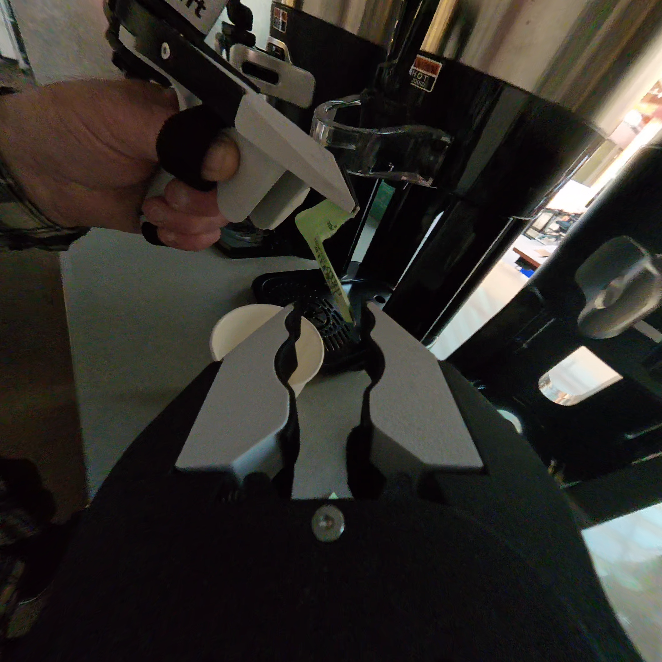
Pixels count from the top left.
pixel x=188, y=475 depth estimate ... 60 millimetres
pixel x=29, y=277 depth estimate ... 1548 millimetres
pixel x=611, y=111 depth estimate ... 225 millimetres
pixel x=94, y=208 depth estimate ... 178 millimetres
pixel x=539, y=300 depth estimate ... 272 millimetres
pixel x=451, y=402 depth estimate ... 78 millimetres
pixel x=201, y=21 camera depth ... 168 millimetres
